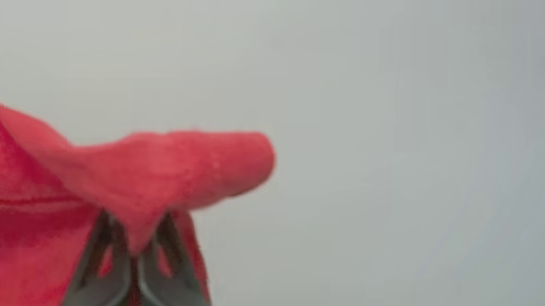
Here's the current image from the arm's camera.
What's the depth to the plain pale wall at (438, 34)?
About 0.571 meters.

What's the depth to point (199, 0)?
About 0.547 meters.

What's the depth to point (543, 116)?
About 0.599 meters.

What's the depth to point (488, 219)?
About 0.631 meters.

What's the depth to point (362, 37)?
About 0.568 meters.

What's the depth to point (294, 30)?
About 0.562 meters.

